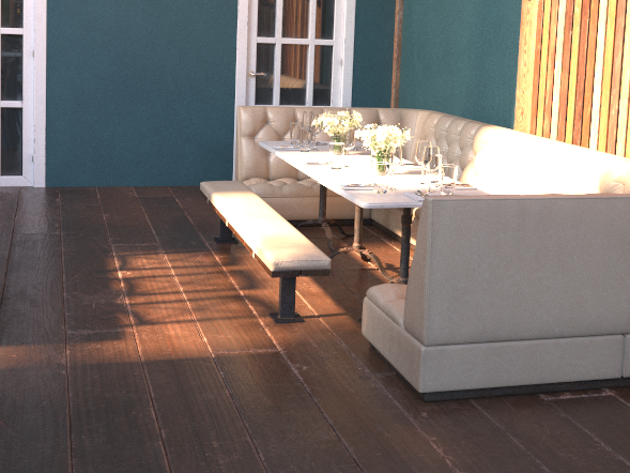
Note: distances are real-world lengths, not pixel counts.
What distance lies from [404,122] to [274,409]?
4.45 meters

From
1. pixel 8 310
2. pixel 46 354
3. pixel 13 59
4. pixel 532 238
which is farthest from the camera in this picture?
pixel 13 59

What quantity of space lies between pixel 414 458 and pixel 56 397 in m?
1.47

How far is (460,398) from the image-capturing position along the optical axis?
4.03m

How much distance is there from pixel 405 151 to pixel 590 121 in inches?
90.7

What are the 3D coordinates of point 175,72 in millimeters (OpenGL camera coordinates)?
(-1273, 1501, -8574)

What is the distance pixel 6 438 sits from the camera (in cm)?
354

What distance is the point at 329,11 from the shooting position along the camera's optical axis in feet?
29.1

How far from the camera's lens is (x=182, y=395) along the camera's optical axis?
157 inches

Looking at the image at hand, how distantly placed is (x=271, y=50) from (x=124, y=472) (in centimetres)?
607

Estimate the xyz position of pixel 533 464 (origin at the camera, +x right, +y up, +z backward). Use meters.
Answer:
(0.78, -0.81, -3.47)

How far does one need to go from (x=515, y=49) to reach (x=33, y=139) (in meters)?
4.30

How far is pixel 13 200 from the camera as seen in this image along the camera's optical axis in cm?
784

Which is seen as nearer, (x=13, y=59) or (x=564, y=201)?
(x=564, y=201)

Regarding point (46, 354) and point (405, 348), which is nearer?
point (405, 348)

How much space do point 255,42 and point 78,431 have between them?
18.7 ft

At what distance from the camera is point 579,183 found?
549 centimetres

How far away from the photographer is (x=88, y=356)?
14.3 feet

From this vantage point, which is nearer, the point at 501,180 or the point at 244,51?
the point at 501,180

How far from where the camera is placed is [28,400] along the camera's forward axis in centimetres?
387

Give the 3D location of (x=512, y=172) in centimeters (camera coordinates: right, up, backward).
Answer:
(131, 42, -623)

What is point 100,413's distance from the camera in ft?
12.4

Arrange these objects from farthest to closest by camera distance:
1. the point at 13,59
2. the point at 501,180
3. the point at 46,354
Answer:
1. the point at 13,59
2. the point at 501,180
3. the point at 46,354
